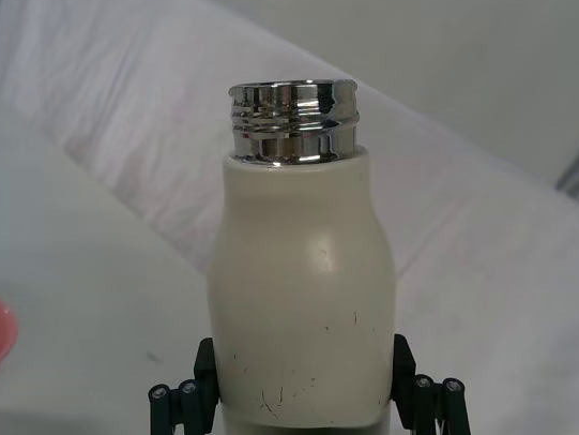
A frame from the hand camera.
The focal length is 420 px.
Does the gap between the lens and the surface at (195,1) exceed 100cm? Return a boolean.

false

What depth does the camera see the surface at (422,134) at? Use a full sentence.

The camera depth at the surface at (422,134) is 49cm.

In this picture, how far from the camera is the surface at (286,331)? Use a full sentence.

The range from the camera to the surface at (286,331) is 13cm.

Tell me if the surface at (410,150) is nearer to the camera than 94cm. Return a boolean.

true

